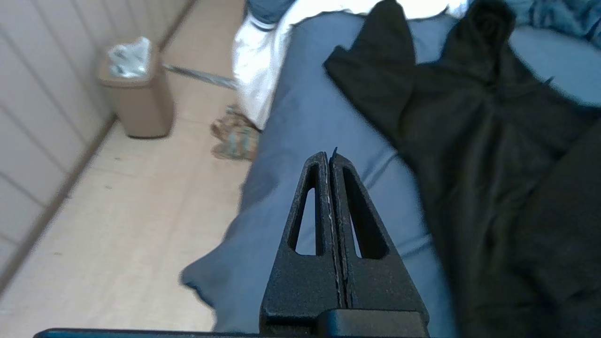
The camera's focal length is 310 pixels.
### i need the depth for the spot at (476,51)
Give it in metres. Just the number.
0.685

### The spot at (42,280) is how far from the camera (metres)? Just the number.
1.048

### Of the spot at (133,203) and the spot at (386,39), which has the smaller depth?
spot at (386,39)

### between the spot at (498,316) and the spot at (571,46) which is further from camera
spot at (571,46)

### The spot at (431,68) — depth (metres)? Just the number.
0.648

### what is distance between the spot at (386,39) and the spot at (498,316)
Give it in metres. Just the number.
0.558

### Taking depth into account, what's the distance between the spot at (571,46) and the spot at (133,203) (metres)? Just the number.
1.520

